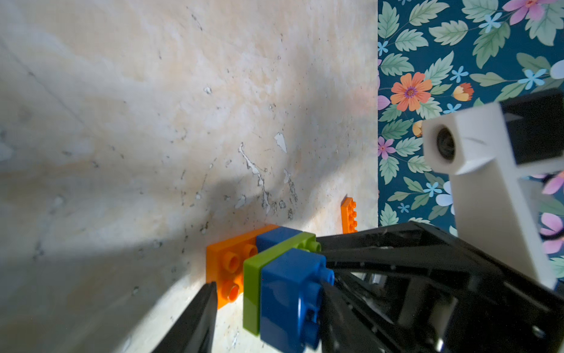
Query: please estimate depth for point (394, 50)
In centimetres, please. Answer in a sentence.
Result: Point (394, 50) has a depth from the camera of 57 centimetres.
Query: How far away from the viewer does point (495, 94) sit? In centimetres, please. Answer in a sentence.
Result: The distance between the lens and point (495, 94) is 49 centimetres.
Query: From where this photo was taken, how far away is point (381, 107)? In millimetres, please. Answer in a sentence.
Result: Relative to the camera, point (381, 107) sits at a depth of 618 millimetres.
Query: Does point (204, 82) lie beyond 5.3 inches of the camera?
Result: no
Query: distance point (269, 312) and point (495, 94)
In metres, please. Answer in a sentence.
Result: Taking depth into account, point (269, 312) and point (495, 94) are 0.67 metres apart.
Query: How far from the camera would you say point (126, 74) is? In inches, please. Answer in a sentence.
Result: In this image, the depth of point (126, 74) is roughly 3 inches.
